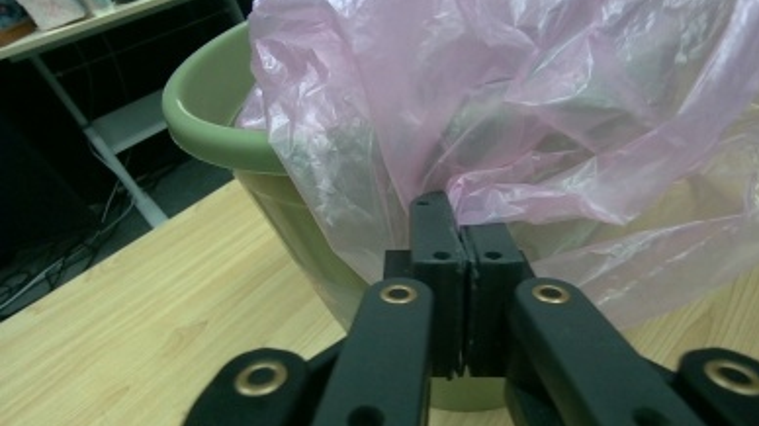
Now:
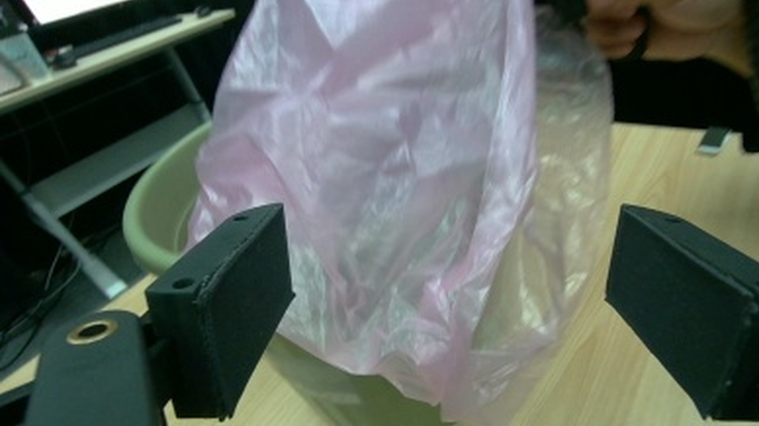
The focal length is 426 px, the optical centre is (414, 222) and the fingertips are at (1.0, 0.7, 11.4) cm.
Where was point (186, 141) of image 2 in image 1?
[236, 29]
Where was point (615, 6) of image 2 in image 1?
out of view
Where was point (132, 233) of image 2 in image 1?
[175, 111]
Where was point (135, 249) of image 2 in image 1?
[179, 128]
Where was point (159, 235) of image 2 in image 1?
[210, 115]
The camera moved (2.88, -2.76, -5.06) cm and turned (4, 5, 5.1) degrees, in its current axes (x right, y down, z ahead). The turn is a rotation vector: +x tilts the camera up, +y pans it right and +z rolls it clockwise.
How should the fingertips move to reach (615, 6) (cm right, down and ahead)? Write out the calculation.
Same point in image 1: out of view, so can't triangulate
Depth by eye: about 25.6 cm
Right of the camera: about 12.2 cm
Down from the camera: about -13.2 cm
Offset = (right, down, depth) - fingertips = (12.2, -13.2, 25.6) - (1.0, 0.7, 11.4) = (11.2, -13.9, 14.2) cm
Between the fingers? no
